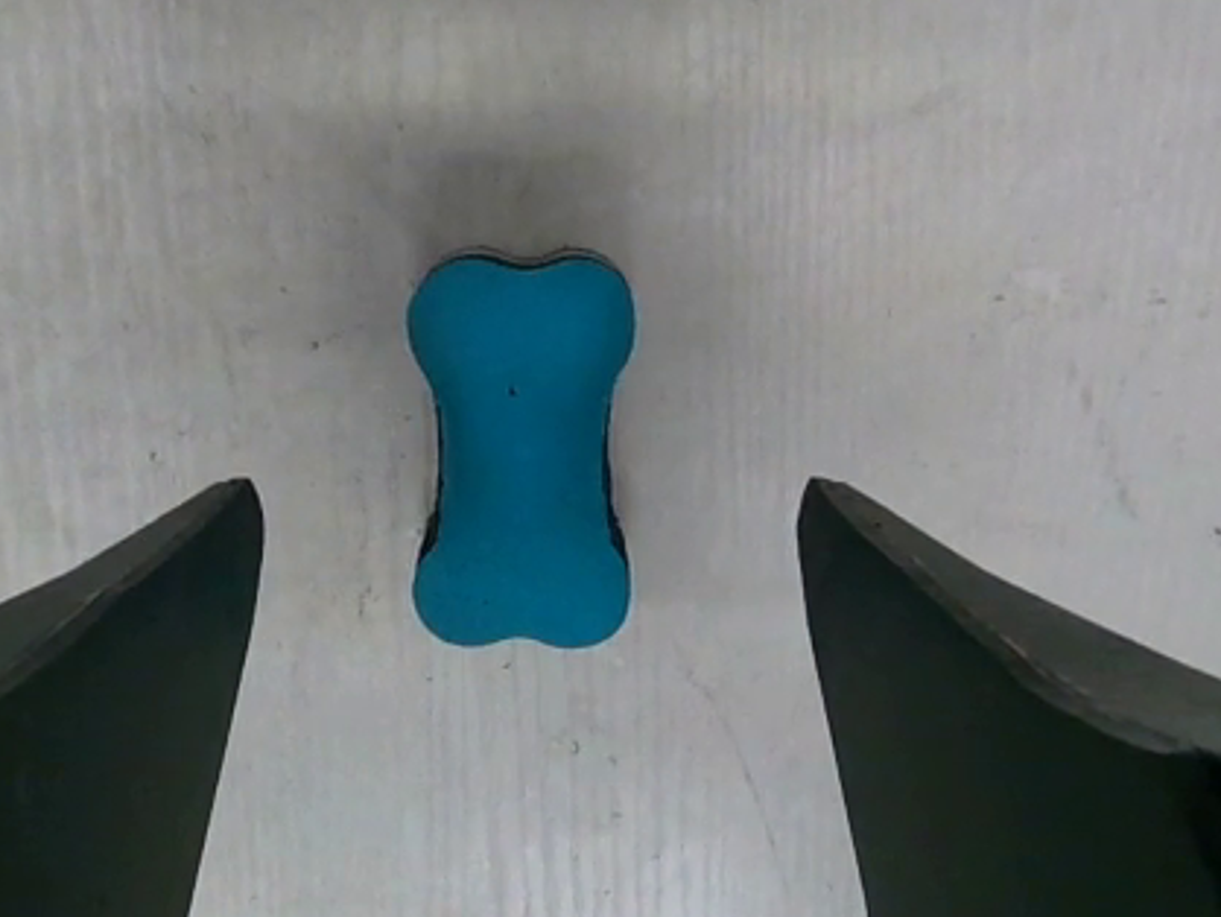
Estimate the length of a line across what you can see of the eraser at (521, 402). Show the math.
True size: about 6.8 cm
Edges: (521, 264), (521, 638)
Apparent size = 638 - 264 = 374 px
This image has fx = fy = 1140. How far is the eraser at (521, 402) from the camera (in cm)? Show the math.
Depth = focal length * true size / apparent size = 1140 * 6.8 / 374 = 20.7 cm
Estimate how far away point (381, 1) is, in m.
0.199
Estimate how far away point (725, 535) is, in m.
0.222
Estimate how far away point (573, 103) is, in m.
0.203
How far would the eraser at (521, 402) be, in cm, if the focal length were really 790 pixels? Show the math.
Depth = focal length * true size / apparent size = 790 * 6.8 / 374 = 14.4 cm
